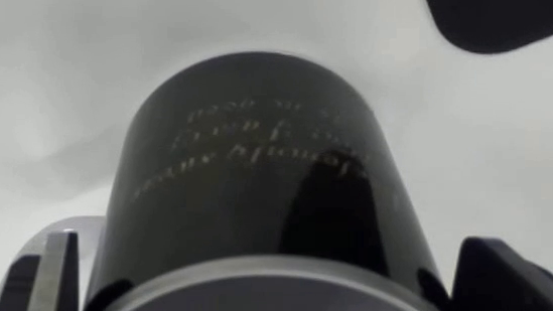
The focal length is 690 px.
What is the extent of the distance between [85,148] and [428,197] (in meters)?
0.116

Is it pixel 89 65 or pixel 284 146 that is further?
pixel 89 65

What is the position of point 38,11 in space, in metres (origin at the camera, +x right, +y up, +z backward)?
(-0.071, 0.044, -0.200)

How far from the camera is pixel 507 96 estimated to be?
0.743 feet

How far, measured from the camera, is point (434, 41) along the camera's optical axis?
0.215 metres

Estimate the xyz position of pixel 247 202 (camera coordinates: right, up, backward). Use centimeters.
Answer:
(-0.6, -1.0, -14.4)

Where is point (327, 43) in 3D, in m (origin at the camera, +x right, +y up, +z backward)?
(0.014, 0.033, -0.213)

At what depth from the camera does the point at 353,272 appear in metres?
0.130

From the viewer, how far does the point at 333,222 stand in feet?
0.467

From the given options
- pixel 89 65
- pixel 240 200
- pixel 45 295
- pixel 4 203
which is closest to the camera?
pixel 45 295

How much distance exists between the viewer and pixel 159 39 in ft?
0.681

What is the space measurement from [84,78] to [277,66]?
6.1 cm

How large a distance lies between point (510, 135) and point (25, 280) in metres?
0.162

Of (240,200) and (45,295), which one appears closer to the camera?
(45,295)

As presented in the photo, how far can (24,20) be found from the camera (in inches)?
7.91

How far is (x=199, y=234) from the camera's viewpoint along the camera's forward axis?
0.137m

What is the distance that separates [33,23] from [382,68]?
0.348 ft

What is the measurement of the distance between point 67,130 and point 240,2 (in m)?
0.071

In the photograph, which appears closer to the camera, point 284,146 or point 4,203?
point 284,146

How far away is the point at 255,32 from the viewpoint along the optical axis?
0.685 feet

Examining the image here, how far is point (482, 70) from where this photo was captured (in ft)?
0.726

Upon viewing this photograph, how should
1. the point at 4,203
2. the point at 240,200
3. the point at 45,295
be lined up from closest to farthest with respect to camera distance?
the point at 45,295, the point at 240,200, the point at 4,203
